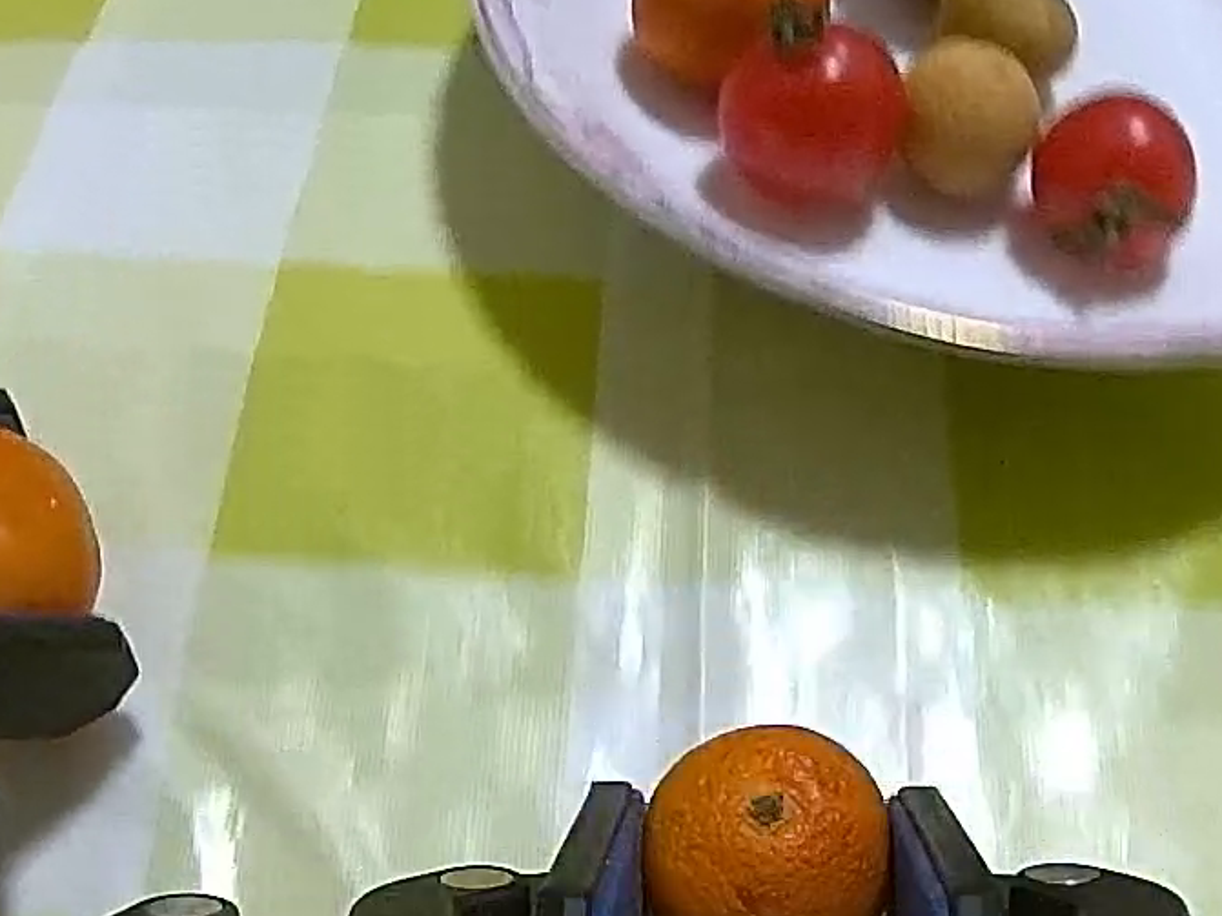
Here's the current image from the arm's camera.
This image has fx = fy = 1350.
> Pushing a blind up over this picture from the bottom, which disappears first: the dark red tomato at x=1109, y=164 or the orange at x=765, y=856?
the orange
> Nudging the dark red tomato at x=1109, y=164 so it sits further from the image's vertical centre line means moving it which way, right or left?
right
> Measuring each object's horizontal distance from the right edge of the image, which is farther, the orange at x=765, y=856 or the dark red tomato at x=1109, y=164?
the orange
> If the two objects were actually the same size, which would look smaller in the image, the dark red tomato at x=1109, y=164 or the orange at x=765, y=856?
the dark red tomato
